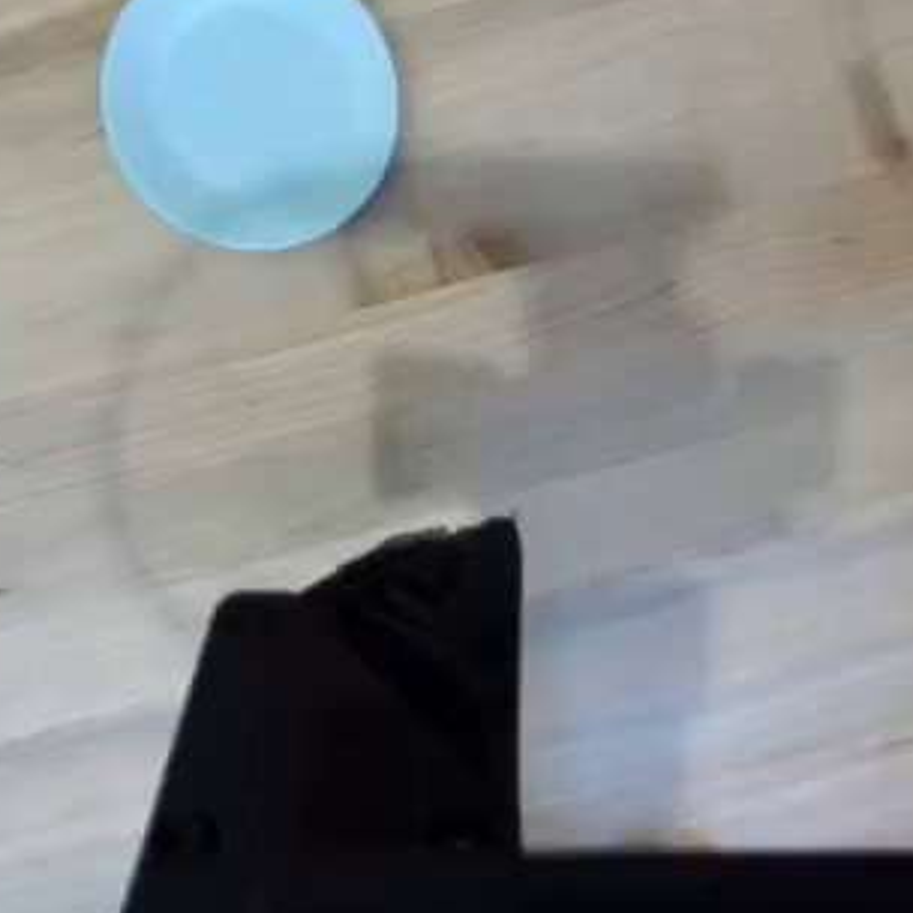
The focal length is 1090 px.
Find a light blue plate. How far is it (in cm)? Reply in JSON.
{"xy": [250, 97], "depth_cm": 43.1}
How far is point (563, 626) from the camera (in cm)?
47.7
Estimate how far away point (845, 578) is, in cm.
48.2
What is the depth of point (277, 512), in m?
0.462
